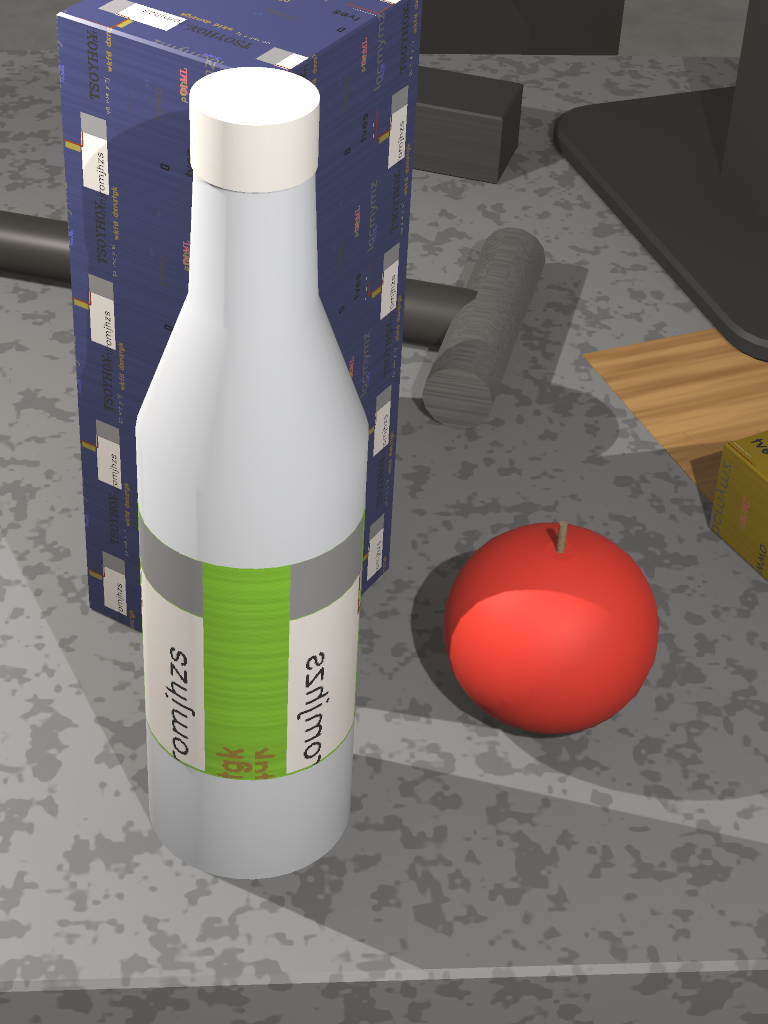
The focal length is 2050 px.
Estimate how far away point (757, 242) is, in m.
0.87
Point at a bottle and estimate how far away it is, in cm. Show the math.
Pixel: (251, 506)
Edges: (137, 473), (366, 473)
Apparent size = 366 − 137 = 229 px
Real size ≈ 5.8 cm
Distance = focal length × real size / apparent size = 2050 × 5.8 / 229 = 51.9 cm
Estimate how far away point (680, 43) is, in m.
2.75
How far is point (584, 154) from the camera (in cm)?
92.9
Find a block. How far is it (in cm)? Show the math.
Pixel: (465, 124)
Edges: (456, 176), (473, 75)
Apparent size = √((473 − 456)² + (176 − 75)²) = 102 px
Real size ≈ 4.8 cm
Distance = focal length × real size / apparent size = 2050 × 4.8 / 102 = 96.5 cm
